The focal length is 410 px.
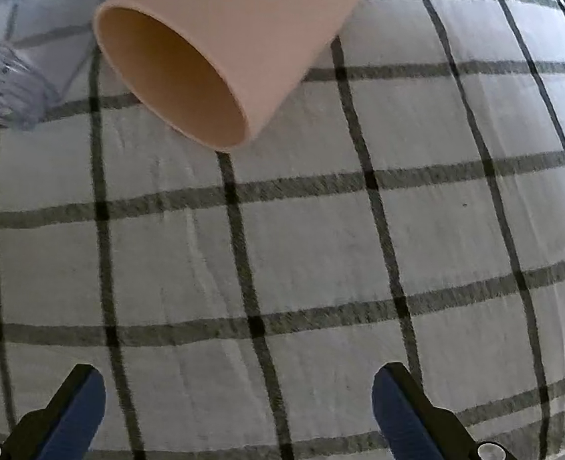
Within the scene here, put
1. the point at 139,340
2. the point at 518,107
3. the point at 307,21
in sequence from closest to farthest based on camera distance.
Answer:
the point at 307,21
the point at 139,340
the point at 518,107

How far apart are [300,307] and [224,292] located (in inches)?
1.18

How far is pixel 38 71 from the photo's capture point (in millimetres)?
133

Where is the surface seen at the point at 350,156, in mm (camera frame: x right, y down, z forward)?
(29, -31, 170)

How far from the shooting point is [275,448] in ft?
0.47

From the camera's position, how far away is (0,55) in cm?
11.9

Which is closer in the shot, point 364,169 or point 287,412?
point 287,412

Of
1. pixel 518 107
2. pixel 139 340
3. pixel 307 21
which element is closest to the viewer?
pixel 307 21

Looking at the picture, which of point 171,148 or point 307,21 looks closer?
point 307,21

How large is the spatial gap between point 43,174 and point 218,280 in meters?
0.10

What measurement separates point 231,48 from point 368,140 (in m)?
0.08

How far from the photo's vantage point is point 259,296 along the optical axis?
0.514 feet

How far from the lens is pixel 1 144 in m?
0.17

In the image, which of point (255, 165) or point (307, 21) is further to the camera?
point (255, 165)

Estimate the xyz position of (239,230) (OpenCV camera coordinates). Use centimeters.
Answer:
(-1.7, 0.0, 16.2)

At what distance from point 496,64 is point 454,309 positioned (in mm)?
130

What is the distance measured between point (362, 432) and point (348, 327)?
0.04 metres

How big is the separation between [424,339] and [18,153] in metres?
0.20

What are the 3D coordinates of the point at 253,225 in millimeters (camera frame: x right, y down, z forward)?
(-12, -2, 163)

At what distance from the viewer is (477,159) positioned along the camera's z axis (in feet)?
0.57

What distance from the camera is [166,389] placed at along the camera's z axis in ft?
0.48

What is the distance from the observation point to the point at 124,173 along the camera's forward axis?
0.17m

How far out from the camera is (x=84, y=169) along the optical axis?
0.17 metres
